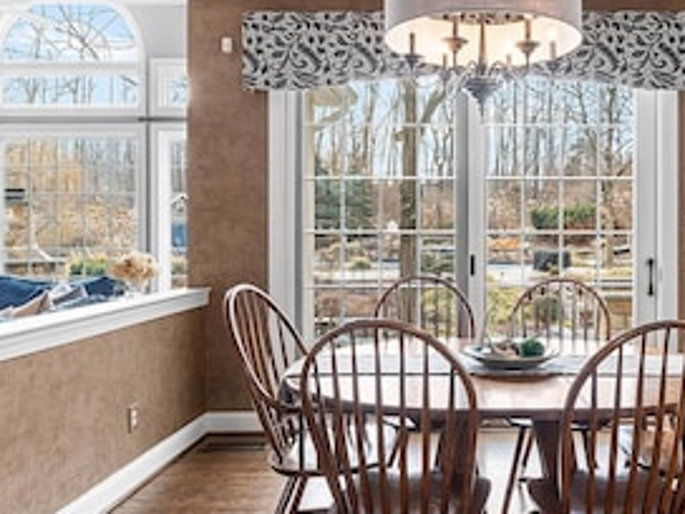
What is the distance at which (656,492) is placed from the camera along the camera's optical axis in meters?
1.91

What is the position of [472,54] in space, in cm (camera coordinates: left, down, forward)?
(-49, -75, 278)

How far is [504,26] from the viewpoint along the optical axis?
266cm

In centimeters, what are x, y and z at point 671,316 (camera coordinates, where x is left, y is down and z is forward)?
(-193, 35, 427)

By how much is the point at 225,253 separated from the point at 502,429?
6.43 feet

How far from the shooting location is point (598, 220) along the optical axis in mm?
4506

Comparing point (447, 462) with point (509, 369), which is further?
point (509, 369)

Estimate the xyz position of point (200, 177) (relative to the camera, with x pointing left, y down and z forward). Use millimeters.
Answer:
(794, -474, 4732)

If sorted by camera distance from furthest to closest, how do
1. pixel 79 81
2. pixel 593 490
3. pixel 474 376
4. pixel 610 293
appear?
pixel 79 81, pixel 610 293, pixel 474 376, pixel 593 490

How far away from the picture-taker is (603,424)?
2.11 meters

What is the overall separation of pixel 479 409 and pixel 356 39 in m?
2.97

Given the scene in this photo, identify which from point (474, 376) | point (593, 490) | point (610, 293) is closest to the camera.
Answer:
point (593, 490)

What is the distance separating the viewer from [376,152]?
15.5ft

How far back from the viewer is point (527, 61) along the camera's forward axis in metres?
2.60

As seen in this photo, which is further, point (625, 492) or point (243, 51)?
point (243, 51)

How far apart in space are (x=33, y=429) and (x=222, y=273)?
181cm

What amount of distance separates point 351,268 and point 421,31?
2275mm

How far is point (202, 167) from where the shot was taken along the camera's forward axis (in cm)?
473

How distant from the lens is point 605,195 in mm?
4484

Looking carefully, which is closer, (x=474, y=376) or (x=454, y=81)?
(x=474, y=376)

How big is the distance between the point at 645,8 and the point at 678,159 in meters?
0.92

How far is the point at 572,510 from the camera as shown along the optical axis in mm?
2046

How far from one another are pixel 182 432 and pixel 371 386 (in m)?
2.33
